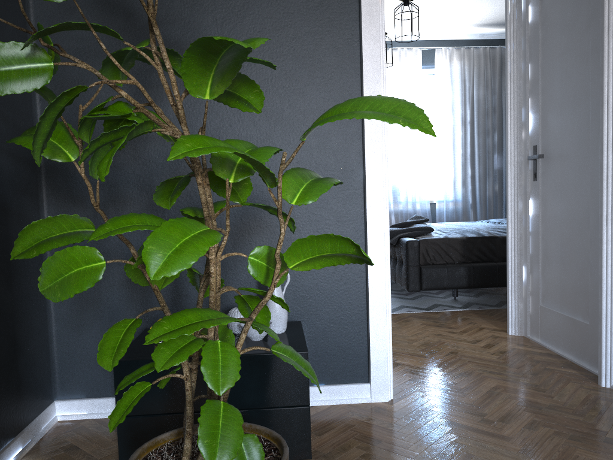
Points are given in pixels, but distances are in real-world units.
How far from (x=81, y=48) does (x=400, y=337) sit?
94.9 inches

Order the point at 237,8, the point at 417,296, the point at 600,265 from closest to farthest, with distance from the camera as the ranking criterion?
the point at 237,8
the point at 600,265
the point at 417,296

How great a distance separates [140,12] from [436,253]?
286 cm

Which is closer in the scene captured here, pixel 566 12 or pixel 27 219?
pixel 27 219

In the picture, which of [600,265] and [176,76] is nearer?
[176,76]

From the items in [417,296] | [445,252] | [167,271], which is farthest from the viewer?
[417,296]

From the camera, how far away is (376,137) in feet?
7.40

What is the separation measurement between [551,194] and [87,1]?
252 centimetres

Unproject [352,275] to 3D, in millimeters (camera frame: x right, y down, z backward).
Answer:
(201, 164, -2328)

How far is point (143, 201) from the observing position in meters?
2.25

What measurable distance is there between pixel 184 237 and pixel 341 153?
1.36 m

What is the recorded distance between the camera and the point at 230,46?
1.06 m

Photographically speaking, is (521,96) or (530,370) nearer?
(530,370)

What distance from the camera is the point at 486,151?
272 inches

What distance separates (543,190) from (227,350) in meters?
2.52

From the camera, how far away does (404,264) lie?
4158 millimetres

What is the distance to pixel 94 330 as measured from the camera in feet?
7.46

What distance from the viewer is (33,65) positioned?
1.16 metres

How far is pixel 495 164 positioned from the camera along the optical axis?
698cm

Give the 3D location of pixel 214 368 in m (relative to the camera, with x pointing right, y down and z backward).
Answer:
(-0.19, 0.27, -1.10)

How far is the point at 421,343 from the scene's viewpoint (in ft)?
10.6

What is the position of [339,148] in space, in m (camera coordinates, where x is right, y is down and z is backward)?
(0.14, -0.39, -2.28)

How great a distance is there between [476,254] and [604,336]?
72.9 inches
